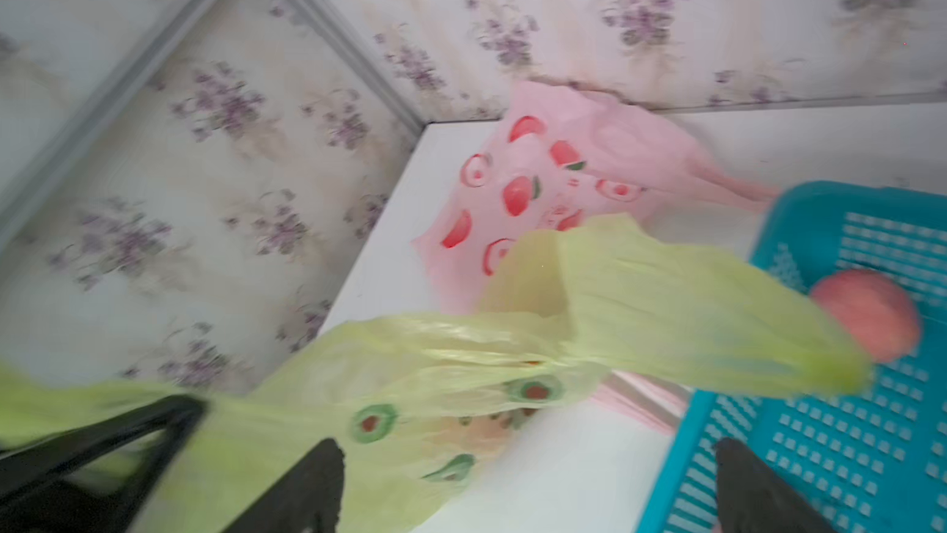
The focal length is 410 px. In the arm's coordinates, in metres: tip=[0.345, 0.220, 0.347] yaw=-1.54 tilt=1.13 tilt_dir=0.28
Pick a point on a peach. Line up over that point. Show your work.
Peach: at (862, 298)
Where the gripper would land: (711, 516)
Offset right in the picture ≈ 0.145 m
Offset up in the picture ≈ 0.130 m
Picture right, in the arm's axes = (cos(yaw), sin(yaw)) = (cos(-1.54), sin(-1.54)) = (0.031, -1.000)
Picture up, in the arm's axes = (-sin(yaw), cos(yaw)) = (1.000, 0.031)
Move = offset right * picture right + offset up * picture up = 0.145 * (0.031, -1.000) + 0.130 * (1.000, 0.031) = (0.134, -0.141) m
Goal = tip + move = (0.345, 0.220) + (0.134, -0.141) = (0.479, 0.079) m
Distance to move = sqrt(0.134^2 + (-0.141)^2) = 0.195 m
Lined up before the move (within 0.02 m)? 0.195 >= 0.02, so no
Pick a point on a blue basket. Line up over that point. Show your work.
Blue basket: at (907, 461)
Where the gripper would land: (711, 516)
Offset right in the picture ≈ 0.141 m
Offset up in the picture ≈ 0.031 m
Picture right, in the arm's axes = (cos(yaw), sin(yaw)) = (cos(-1.54), sin(-1.54)) = (0.031, -1.000)
Picture up, in the arm's axes = (-sin(yaw), cos(yaw)) = (1.000, 0.031)
Move = offset right * picture right + offset up * picture up = 0.141 * (0.031, -1.000) + 0.031 * (1.000, 0.031) = (0.035, -0.140) m
Goal = tip + move = (0.345, 0.220) + (0.035, -0.140) = (0.380, 0.080) m
Distance to move = sqrt(0.035^2 + (-0.140)^2) = 0.144 m
Lined up before the move (within 0.02 m)? 0.144 >= 0.02, so no
